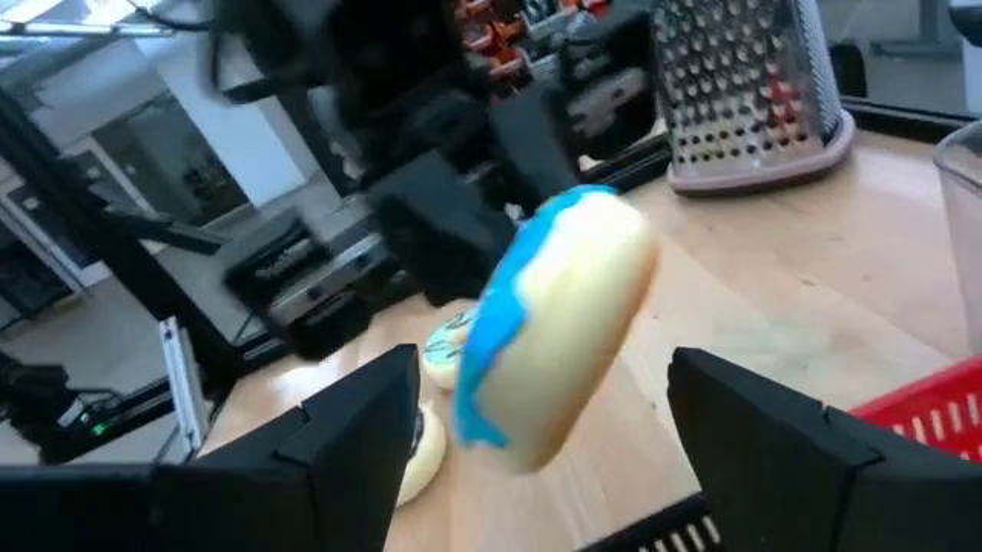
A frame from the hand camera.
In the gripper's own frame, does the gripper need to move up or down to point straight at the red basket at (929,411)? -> down
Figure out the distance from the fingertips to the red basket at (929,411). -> ~17.7 centimetres
